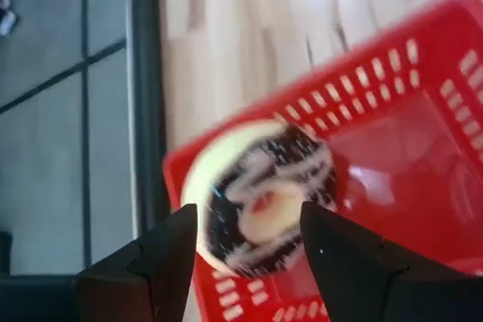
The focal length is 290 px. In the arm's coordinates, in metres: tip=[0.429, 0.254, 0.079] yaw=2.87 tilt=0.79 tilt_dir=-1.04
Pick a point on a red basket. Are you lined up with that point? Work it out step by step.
Red basket: at (403, 170)
Where the gripper would land if it went straight down: (292, 213)
Error right in the image ~ 0.044 m
Error up in the image ~ 0.022 m
Image right, in the arm's axes = (cos(yaw), sin(yaw)) = (cos(2.87), sin(2.87)) = (-0.963, 0.268)
Image up, in the arm's axes = (-sin(yaw), cos(yaw)) = (-0.268, -0.963)
Move = error right * image right + error up * image up = 0.044 * (-0.963, 0.268) + 0.022 * (-0.268, -0.963) = (-0.048, -0.009) m
Target = tip + move = (0.429, 0.254) + (-0.048, -0.009) = (0.381, 0.245) m
Length of the move = sqrt((-0.048)**2 + (-0.009)**2) = 0.049 m
Lined up (within 0.02 m)? 0.049 >= 0.02, so no
